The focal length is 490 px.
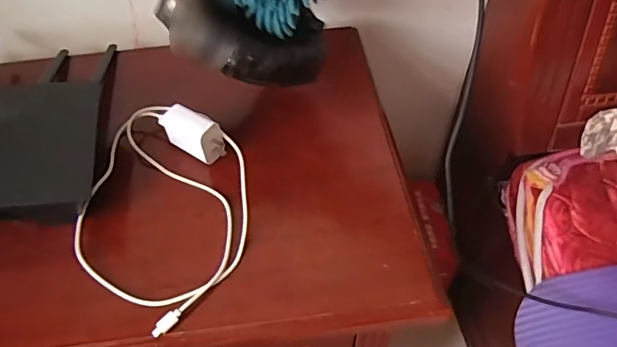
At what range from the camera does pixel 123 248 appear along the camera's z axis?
17.94 inches

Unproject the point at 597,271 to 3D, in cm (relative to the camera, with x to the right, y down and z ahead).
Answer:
(32.9, 11.1, 56.5)

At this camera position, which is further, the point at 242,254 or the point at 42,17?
the point at 42,17

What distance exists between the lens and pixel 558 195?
616 millimetres

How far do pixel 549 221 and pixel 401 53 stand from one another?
12.90 inches

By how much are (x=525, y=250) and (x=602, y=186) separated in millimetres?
143

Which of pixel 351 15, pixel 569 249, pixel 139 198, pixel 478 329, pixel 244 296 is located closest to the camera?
pixel 244 296

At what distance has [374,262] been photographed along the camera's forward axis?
1.445 ft

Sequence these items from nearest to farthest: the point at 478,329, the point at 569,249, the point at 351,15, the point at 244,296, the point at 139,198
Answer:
the point at 244,296
the point at 139,198
the point at 569,249
the point at 351,15
the point at 478,329

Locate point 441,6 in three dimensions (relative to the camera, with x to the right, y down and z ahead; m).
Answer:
(0.184, -0.231, 0.685)

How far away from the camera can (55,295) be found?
429mm

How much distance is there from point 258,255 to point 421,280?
0.15 metres

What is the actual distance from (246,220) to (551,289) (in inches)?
14.19

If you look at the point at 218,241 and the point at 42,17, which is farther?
the point at 42,17

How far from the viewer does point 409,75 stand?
0.80m

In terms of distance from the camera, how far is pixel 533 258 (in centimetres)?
59.8

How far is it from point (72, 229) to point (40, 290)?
6.2 centimetres

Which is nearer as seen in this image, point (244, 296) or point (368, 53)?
point (244, 296)

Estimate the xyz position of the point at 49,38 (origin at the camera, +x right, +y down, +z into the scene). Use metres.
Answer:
(-0.352, -0.183, 0.663)

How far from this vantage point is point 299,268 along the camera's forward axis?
17.35 inches

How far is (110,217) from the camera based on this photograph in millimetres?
477

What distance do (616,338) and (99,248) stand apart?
1.726 feet

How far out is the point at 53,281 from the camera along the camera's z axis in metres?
0.44
